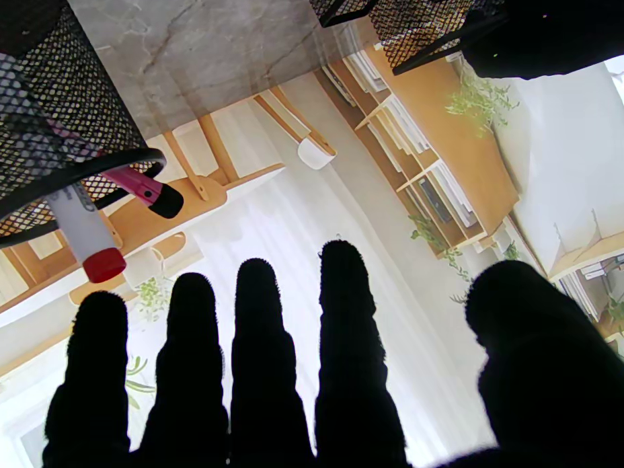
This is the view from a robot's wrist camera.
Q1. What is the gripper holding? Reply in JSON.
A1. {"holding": null}

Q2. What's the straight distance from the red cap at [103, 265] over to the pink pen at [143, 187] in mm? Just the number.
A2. 73

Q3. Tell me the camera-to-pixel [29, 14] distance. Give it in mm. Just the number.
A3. 145

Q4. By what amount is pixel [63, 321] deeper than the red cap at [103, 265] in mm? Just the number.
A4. 265

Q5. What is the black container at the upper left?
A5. It is a black mesh cup with markers in it.

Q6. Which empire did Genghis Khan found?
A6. Genghis Khan founded the Mongol Empire.

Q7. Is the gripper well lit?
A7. No, the gripper's fingers are so dark that they show almost as black silhouettes against the bright background.

